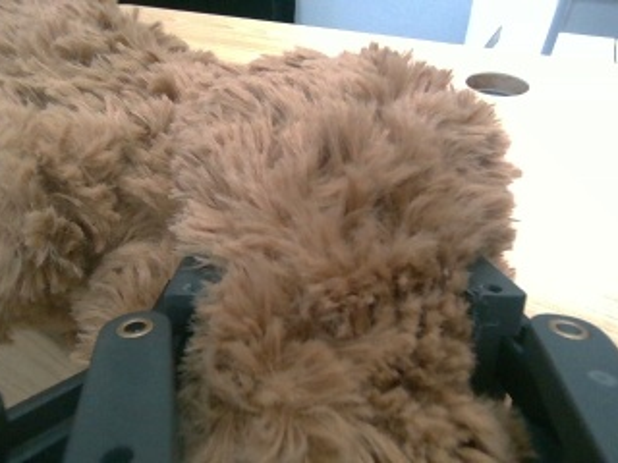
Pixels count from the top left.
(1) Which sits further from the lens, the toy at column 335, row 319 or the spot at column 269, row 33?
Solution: the spot at column 269, row 33
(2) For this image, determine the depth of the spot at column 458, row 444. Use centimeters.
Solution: ~6.7 cm
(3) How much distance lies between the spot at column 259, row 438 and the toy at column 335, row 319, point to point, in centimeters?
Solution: ~2.3 cm
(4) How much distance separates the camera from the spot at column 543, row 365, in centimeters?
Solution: ~6.5 cm
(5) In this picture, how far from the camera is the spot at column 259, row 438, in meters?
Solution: ~0.066 m
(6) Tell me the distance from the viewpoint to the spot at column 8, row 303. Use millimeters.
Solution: ~93 mm
